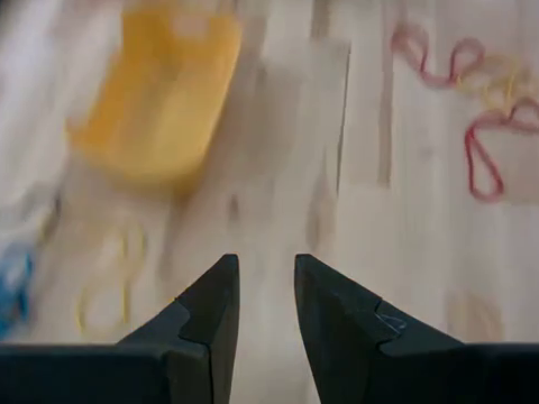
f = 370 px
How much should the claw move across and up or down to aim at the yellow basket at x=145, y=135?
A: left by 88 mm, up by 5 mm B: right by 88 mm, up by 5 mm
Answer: A: left by 88 mm, up by 5 mm
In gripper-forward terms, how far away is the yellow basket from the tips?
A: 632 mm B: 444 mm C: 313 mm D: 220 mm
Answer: D: 220 mm
